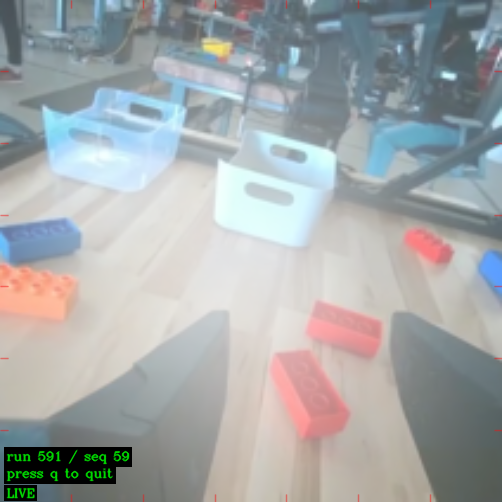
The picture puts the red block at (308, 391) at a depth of 312 millimeters.
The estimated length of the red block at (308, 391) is 69 millimeters.
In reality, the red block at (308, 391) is 38 millimeters wide.
